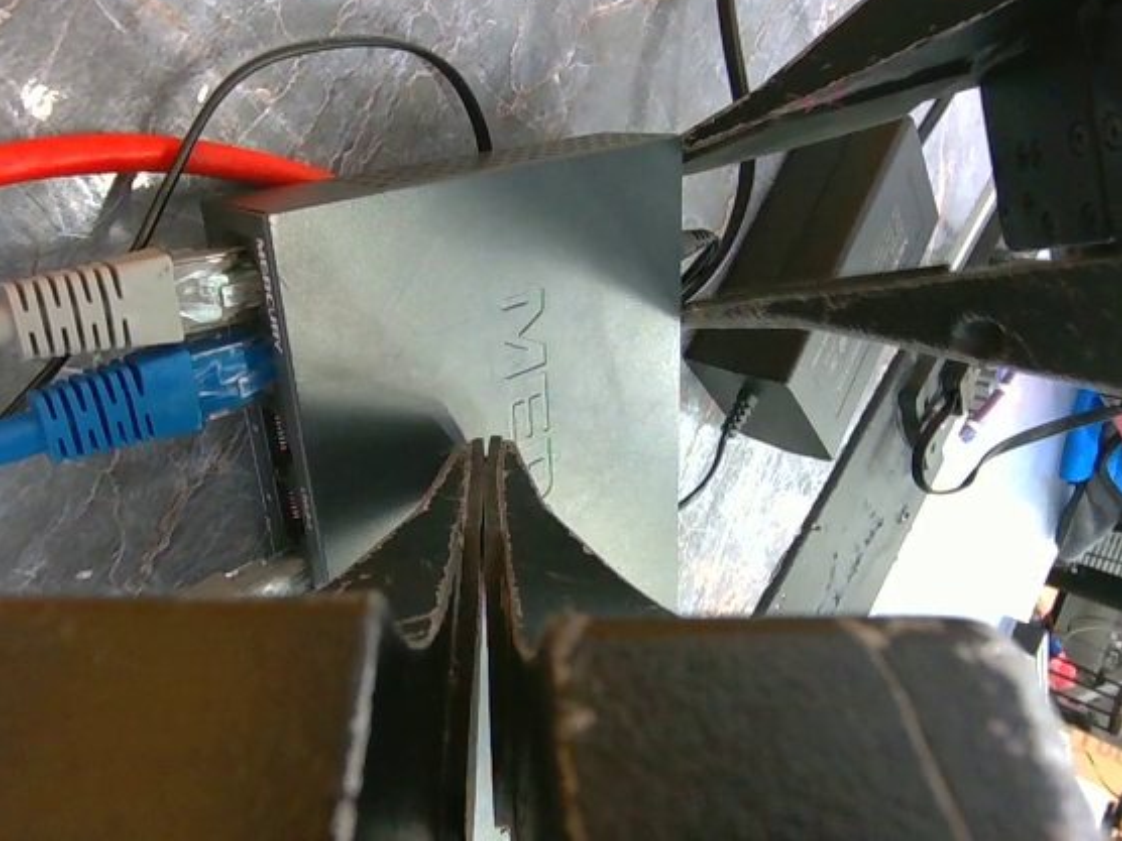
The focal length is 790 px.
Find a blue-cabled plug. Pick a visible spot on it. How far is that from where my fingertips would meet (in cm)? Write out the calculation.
Where the fingertips would meet: pixel (482, 458), depth ≈ 14.9 cm
Blue-cabled plug: pixel (164, 392), depth ≈ 12.1 cm
Ahead = object depth − fingertip depth = 12.1 − 14.9 = -2.8 cm
Right of the fingertips ≈ -4.9 cm
Down from the fingertips ≈ -1.4 cm
Distance = √(ahead² + right² + down²) = √((-2.8)² + (-4.9)² + (-1.4)²) = 5.8 cm
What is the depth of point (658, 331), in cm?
18.1
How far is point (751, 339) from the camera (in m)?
0.246
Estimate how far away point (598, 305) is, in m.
0.166
